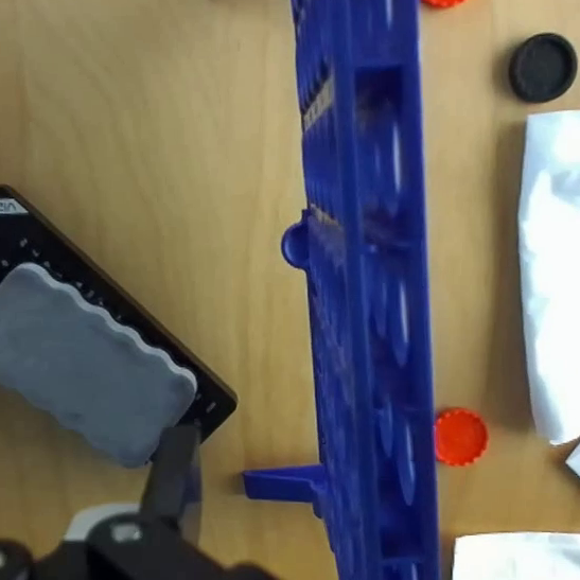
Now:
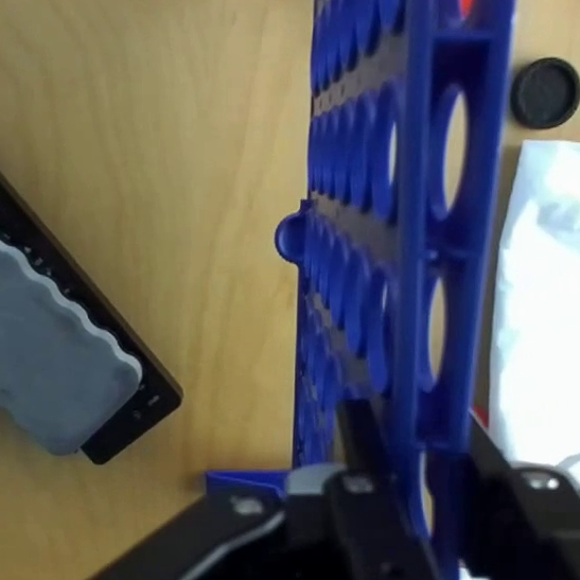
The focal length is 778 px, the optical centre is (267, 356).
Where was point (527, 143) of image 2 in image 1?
[531, 118]
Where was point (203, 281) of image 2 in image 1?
[242, 291]
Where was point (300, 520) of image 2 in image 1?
on the gripper
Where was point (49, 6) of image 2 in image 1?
[70, 61]
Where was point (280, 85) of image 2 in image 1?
[289, 99]
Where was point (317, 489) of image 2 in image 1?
on the gripper
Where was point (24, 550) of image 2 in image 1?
hidden
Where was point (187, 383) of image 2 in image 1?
[239, 387]
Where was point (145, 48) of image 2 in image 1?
[161, 84]
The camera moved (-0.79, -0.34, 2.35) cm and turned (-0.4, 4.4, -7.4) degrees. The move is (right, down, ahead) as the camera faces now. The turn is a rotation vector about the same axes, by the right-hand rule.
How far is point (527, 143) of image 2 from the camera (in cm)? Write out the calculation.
Match in image 1: (531, 118)
Lens distortion: small
With the camera's turn undone = (531, 118) rotated by (0.4, -4.4, 7.4) degrees = (494, 149)
Disparity in x = 494 − 527 = -33 px
Pixels from centre = 494 − 267 = 227 px
Depth = (focal length × move right − pixels from centre × move ahead) ÷ disparity = (778 × (-0.79) − 227 × 2.35) ÷ (-33) = (-614.62 − 533.45) ÷ (-33) = -1148.07 ÷ (-33) = 34.8 cm
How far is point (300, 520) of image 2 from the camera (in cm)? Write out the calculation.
Match in image 1: it moves with the camera, so can't triangulate
Depth by eye ≈ 12.5 cm
